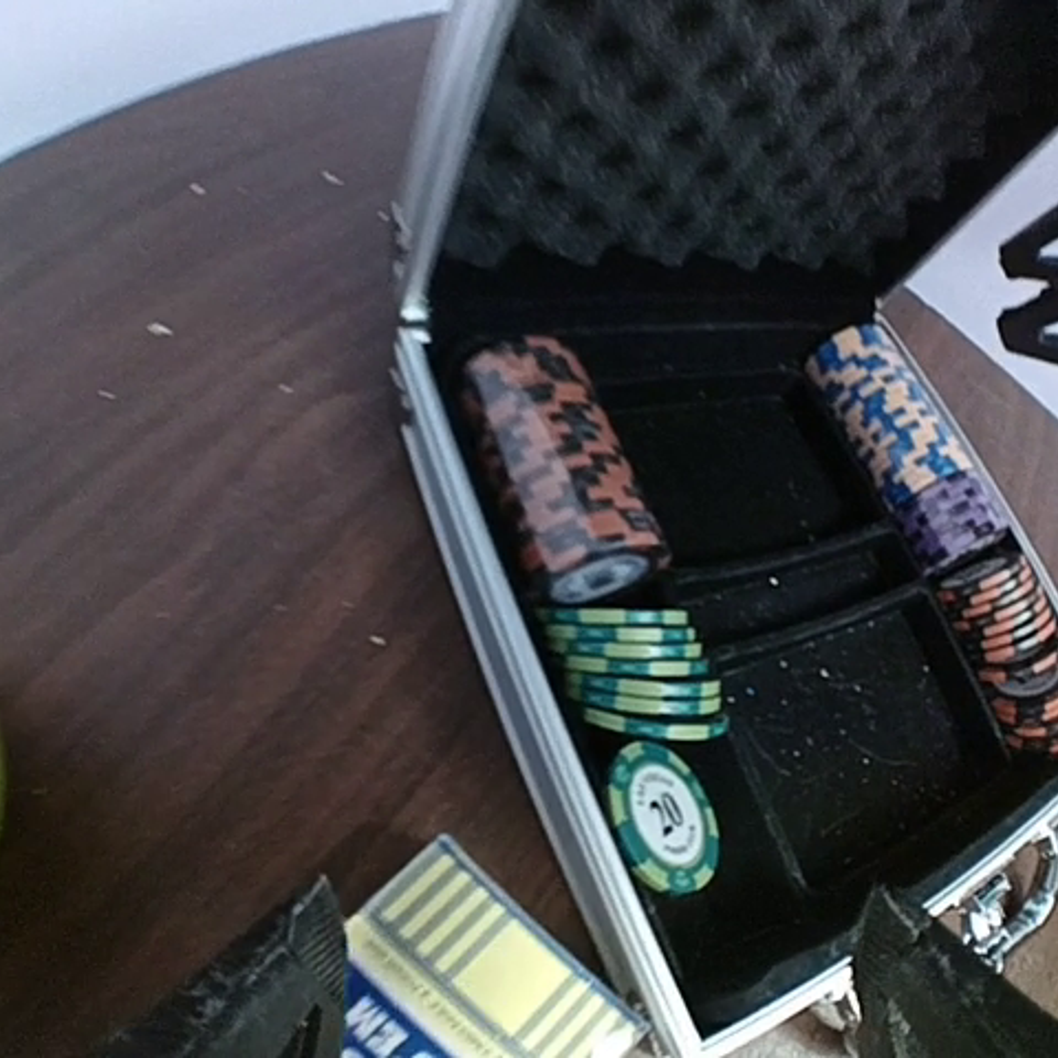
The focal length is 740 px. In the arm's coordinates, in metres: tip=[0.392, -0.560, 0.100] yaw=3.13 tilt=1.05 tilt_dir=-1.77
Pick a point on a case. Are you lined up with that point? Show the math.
Case: at (688, 188)
Going straight down, the gripper lands at: (508, 954)
Gap right in the image ≈ 0.027 m
Gap up in the image ≈ 0.202 m
Image right, in the arm's axes = (cos(yaw), sin(yaw)) = (cos(3.13), sin(3.13)) = (-1.000, 0.012)
Image up, in the arm's axes = (-sin(yaw), cos(yaw)) = (-0.012, -1.000)
Move = gap right × image right + gap up × image up = 0.027 × (-1.000, 0.012) + 0.202 × (-0.012, -1.000) = (-0.029, -0.202) m
New position = tip + move = (0.392, -0.560) + (-0.029, -0.202) = (0.363, -0.762) m
Length of the move = √((-0.029)² + (-0.202)²) = 0.204 m
Lined up (within 0.02 m)? 0.204 ≥ 0.02, so no
